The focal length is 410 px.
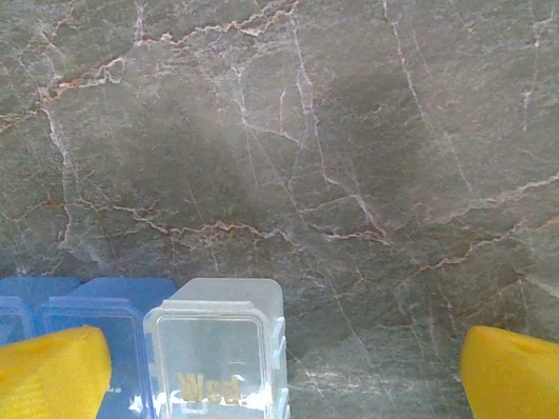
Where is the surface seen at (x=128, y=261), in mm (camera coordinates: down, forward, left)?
(14, 115, 42)

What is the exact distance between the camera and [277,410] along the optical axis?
96mm

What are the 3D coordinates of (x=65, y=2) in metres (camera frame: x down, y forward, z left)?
(-0.054, 0.104, 0.056)

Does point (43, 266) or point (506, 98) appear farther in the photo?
point (43, 266)

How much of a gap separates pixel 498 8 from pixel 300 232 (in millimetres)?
68

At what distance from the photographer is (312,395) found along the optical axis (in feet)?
0.371

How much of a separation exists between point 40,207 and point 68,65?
41mm

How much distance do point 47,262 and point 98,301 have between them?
0.035 meters

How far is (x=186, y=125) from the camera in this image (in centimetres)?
10.5

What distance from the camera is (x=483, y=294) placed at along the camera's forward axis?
3.93 inches

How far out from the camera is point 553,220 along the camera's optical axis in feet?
0.308

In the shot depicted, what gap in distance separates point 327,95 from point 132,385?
0.082 metres

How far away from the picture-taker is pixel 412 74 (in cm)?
9.3

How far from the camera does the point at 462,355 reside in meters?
0.095

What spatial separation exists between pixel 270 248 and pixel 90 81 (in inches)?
2.56

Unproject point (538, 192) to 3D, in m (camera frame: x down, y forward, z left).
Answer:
(-0.004, 0.093, -0.059)

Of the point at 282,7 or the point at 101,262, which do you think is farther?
the point at 101,262

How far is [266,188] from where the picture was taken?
0.104 m

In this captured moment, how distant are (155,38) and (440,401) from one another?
118mm

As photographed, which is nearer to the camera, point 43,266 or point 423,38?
point 423,38

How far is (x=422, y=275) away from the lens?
0.102 meters
